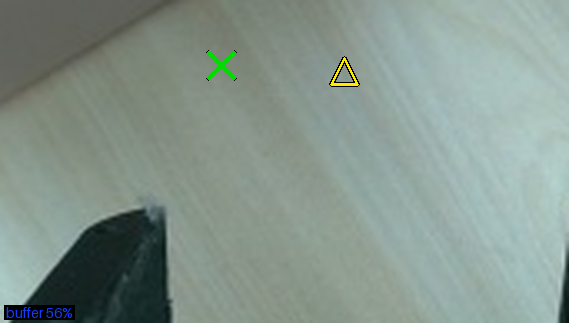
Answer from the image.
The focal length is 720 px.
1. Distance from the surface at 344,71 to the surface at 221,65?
0.039 m.
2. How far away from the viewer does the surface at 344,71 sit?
0.232 m.
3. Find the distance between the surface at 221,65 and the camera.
0.228 m.
